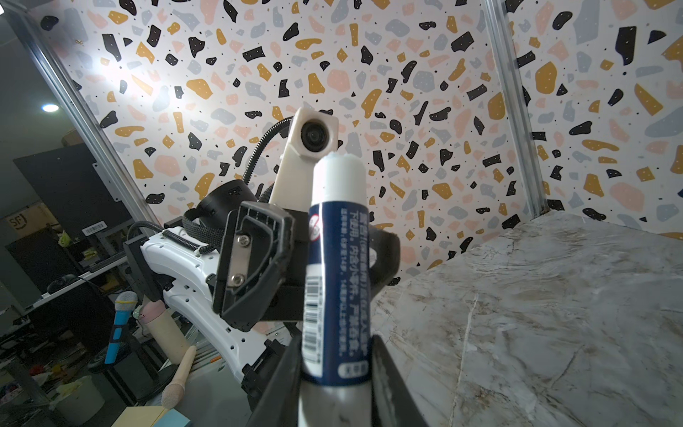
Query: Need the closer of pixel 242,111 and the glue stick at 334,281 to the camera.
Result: Out of pixel 242,111 and the glue stick at 334,281, closest to the camera is the glue stick at 334,281.
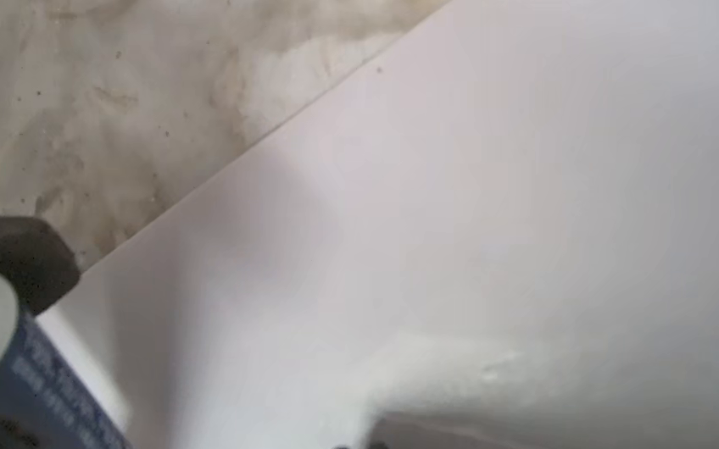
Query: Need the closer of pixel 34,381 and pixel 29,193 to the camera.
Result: Out of pixel 34,381 and pixel 29,193, closest to the camera is pixel 34,381.
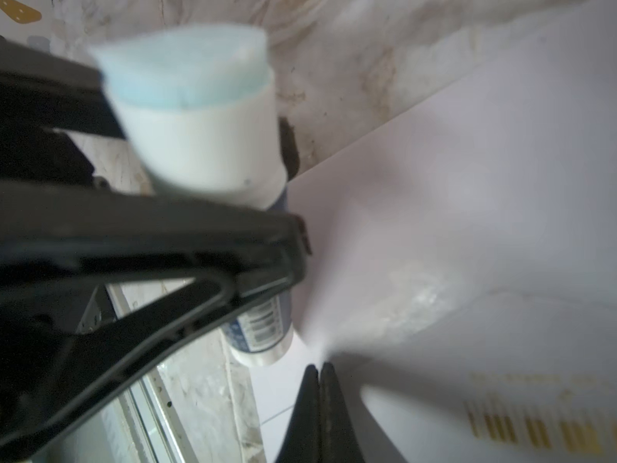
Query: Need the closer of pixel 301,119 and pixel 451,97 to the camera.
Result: Out of pixel 301,119 and pixel 451,97, closest to the camera is pixel 451,97.
